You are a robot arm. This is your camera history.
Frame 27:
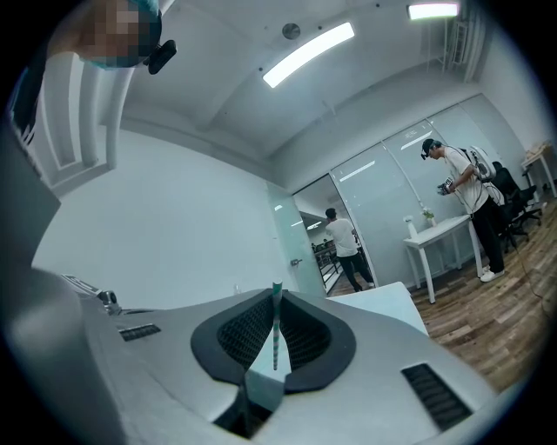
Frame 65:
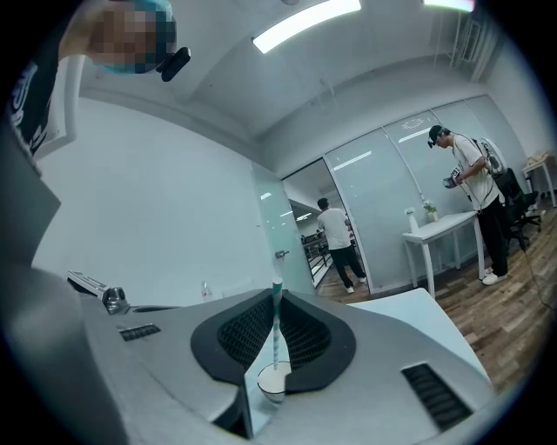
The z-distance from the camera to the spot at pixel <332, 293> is 215 centimeters.
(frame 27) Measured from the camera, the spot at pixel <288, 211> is 228 centimeters away.
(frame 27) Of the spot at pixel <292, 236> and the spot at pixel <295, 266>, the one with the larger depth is the spot at pixel <292, 236>.
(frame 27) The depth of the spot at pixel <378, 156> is 177 centimeters.
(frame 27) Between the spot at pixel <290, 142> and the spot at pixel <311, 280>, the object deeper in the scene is the spot at pixel <290, 142>.
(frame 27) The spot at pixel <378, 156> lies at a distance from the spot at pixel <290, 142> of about 191 centimeters.
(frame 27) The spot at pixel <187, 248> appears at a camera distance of 91 centimeters.
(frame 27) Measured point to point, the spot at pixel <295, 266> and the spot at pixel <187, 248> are 131 centimeters apart.
